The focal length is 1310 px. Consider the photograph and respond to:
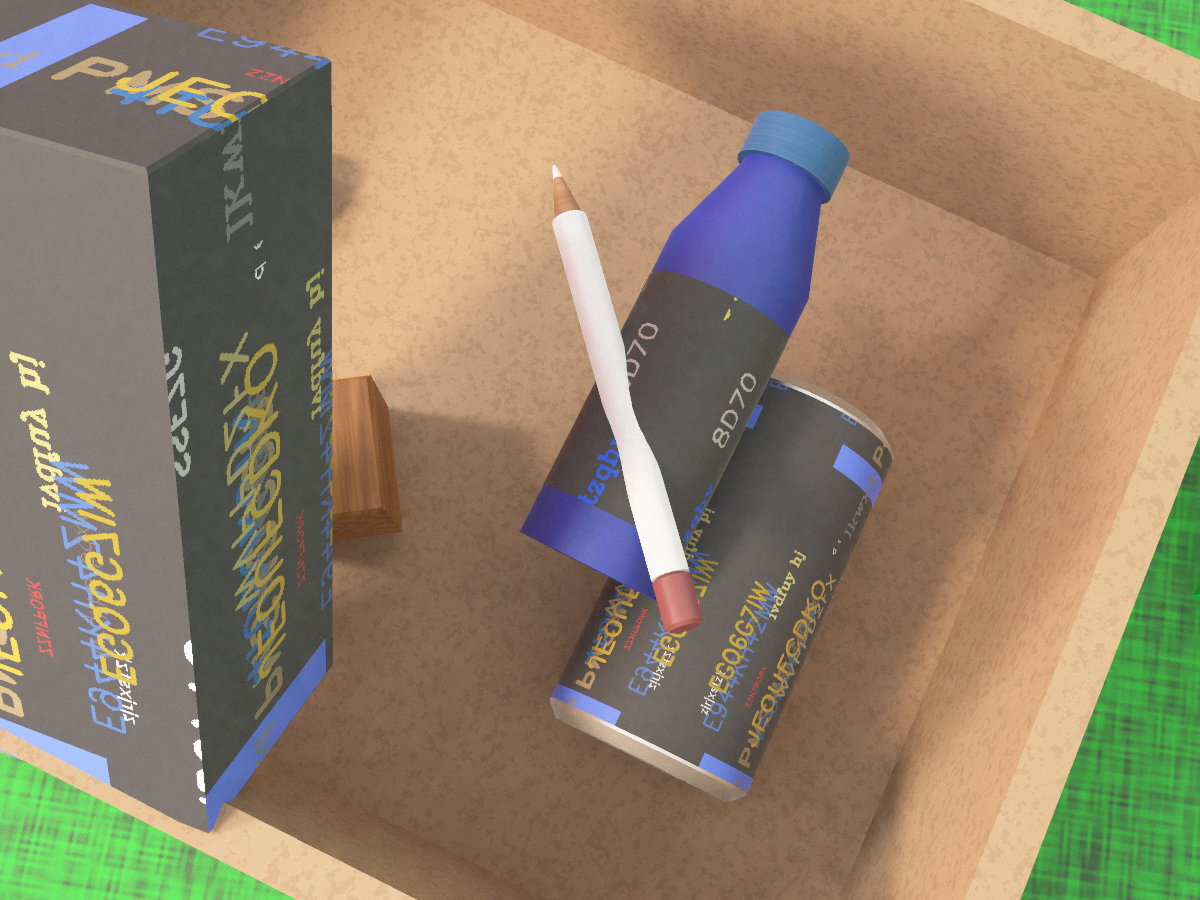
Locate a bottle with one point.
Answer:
(698, 347)

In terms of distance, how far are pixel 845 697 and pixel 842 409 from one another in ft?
0.347

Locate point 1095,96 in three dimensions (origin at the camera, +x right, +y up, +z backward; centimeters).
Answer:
(14.2, 10.1, -37.5)

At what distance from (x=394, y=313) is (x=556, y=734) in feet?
0.512

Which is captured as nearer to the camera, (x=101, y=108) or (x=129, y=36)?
(x=101, y=108)

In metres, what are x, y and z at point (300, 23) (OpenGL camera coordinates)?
(-0.111, 0.158, -0.483)

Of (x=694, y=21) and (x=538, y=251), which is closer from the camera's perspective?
(x=694, y=21)

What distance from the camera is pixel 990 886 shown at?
0.312 m

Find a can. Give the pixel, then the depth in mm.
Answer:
[746,594], 377 mm

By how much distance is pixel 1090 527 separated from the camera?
1.140ft

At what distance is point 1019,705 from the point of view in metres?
0.337

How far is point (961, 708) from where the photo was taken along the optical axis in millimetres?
387

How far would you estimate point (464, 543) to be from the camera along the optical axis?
44.4 centimetres

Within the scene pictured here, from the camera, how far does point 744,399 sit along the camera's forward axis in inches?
14.24

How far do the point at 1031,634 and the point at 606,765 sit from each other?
147 millimetres

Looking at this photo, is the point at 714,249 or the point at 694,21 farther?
the point at 694,21

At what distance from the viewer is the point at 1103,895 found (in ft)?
1.402

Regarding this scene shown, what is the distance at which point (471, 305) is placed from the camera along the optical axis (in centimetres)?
46.2

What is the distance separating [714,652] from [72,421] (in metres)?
0.194
